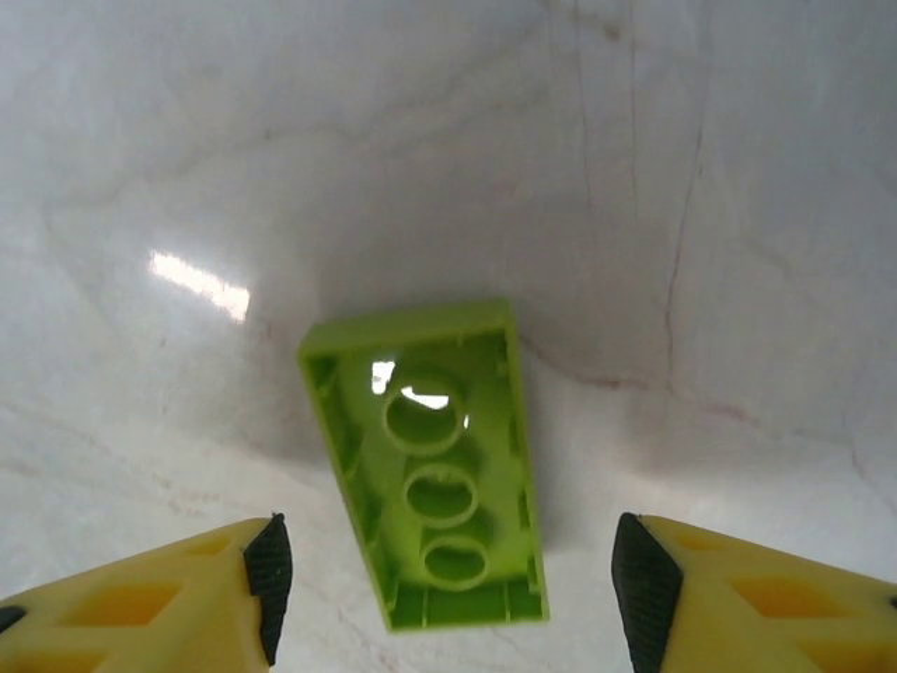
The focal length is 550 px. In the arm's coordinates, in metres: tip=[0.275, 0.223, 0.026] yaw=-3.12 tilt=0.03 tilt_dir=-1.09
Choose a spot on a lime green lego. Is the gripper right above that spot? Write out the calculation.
Lime green lego: pixel (415, 389)
Going straight down, the gripper lands at: (450, 529)
Offset right in the image ≈ -0.005 m
Offset up in the image ≈ 0.027 m
Image right, in the arm's axes = (cos(yaw), sin(yaw)) = (cos(-3.12), sin(-3.12)) = (-1.000, -0.022)
Image up, in the arm's axes = (-sin(yaw), cos(yaw)) = (0.022, -1.000)
Move = offset right * image right + offset up * image up = -0.005 * (-1.000, -0.022) + 0.027 * (0.022, -1.000) = (0.006, -0.027) m
Goal = tip + move = (0.275, 0.223) + (0.006, -0.027) = (0.281, 0.196) m
Distance to move = sqrt(0.006^2 + (-0.027)^2) = 0.028 m
Lined up (within 0.02 m)? 0.028 >= 0.02, so no
